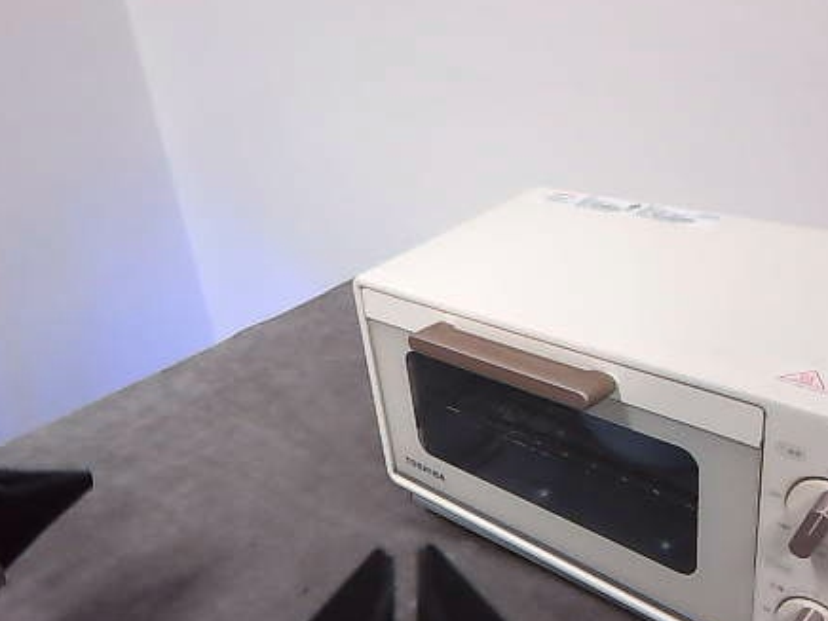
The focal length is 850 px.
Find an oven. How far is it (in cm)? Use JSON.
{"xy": [669, 426], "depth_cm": 44.7}
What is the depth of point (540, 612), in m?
0.570
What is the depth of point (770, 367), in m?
0.417
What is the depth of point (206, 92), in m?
1.258
